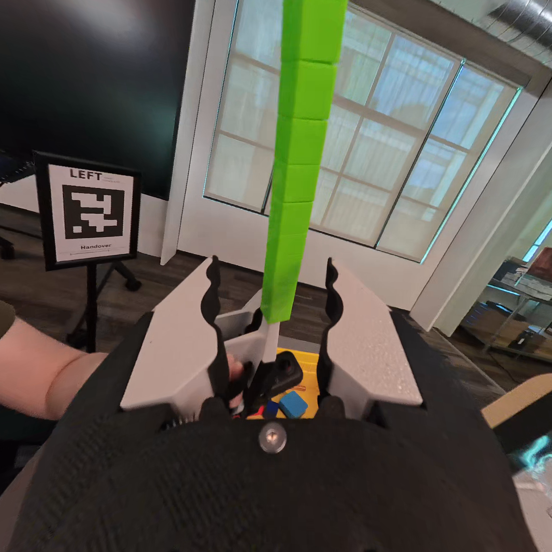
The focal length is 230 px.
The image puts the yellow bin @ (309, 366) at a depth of 56.5 centimeters.
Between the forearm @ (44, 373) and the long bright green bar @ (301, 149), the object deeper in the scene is the forearm.
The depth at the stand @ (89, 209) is 66.1 centimeters.
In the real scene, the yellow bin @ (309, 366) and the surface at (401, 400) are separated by 53.9 centimeters, point to point.
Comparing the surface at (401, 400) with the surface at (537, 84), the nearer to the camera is the surface at (401, 400).
